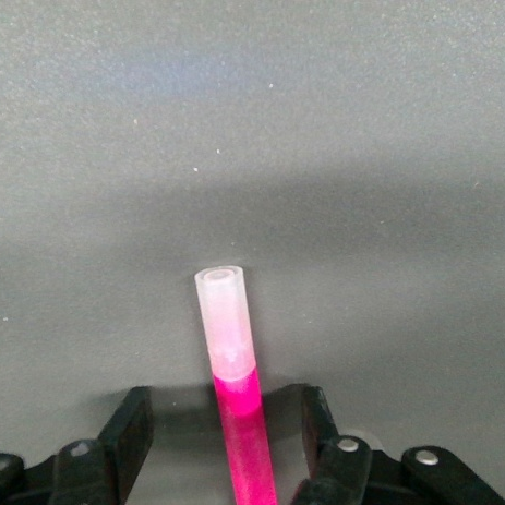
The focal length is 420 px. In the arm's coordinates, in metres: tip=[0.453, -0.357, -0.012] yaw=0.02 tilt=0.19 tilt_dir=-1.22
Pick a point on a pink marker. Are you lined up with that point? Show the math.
Pink marker: pixel (219, 284)
Spot straight below the gripper: (226, 426)
Offset right in the picture ≈ 0.000 m
Offset up in the picture ≈ 0.063 m
Picture right, in the arm's axes = (cos(yaw), sin(yaw)) = (cos(0.02), sin(0.02)) = (1.000, 0.020)
Picture up, in the arm's axes = (-sin(yaw), cos(yaw)) = (-0.020, 1.000)
Move = offset right · picture right + offset up · picture up = 0.000 · (1.000, 0.020) + 0.063 · (-0.020, 1.000) = (-0.001, 0.063) m
Target = tip + move = (0.453, -0.357) + (-0.001, 0.063) = (0.452, -0.294) m
Distance to move = √((-0.001)² + 0.063²) = 0.063 m
Lined up (within 0.02 m)? 0.063 ≥ 0.02, so no
